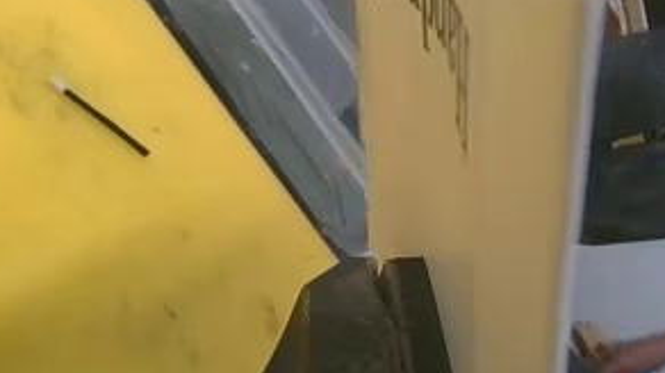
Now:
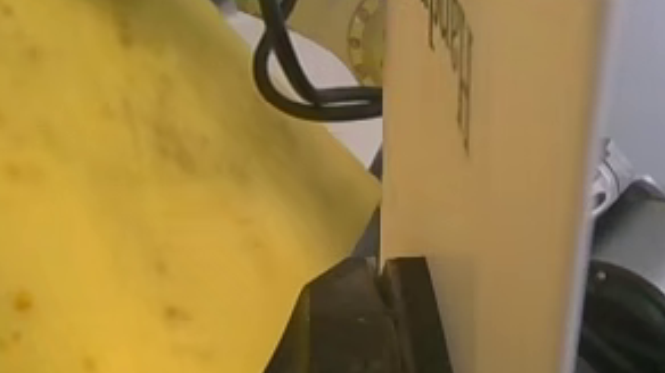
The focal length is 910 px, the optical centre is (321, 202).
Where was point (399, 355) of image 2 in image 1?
on the gripper
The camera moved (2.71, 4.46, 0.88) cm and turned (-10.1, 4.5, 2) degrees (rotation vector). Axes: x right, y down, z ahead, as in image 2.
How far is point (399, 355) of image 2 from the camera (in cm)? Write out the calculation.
Same point in image 1: it moves with the camera, so can't triangulate
Estimated depth: about 6.9 cm
